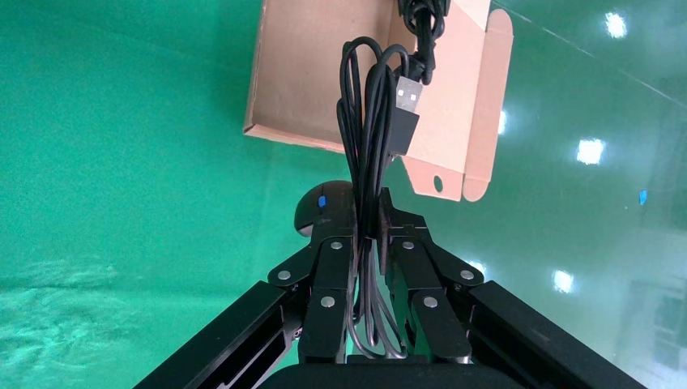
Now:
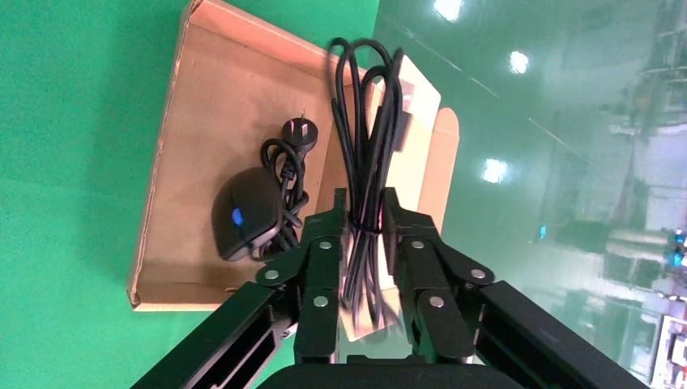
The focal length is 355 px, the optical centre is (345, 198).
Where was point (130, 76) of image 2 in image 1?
out of view
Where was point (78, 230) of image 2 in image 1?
[207, 86]
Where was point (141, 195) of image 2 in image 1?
[246, 66]
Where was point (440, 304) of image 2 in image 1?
on the gripper
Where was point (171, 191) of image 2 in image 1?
[266, 64]
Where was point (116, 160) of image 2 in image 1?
[229, 38]
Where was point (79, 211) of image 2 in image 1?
[208, 73]
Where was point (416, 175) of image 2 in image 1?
[470, 72]
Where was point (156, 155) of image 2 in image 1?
[256, 35]
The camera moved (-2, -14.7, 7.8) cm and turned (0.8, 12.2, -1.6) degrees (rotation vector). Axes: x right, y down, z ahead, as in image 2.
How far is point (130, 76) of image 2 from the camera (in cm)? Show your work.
Match in image 1: out of view, so can't triangulate
Estimated depth ~ 27.9 cm
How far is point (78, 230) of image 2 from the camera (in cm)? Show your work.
Match in image 1: (207, 86)
Lens distortion: small
Without the rotation = (207, 86) rotated by (-0.8, -12.2, 1.6) degrees = (115, 74)
Disparity in y = 74 - 230 = -156 px
Pixels from centre = 74 - 198 = -124 px
Depth = (focal length * move down - pixels from centre * move ahead) / disparity = (355 * (-14.7) - (-124) * 7.8) / (-156) = (-5218.5 - (-967.2)) / (-156) = -4251.3 / (-156) = 27.3 cm
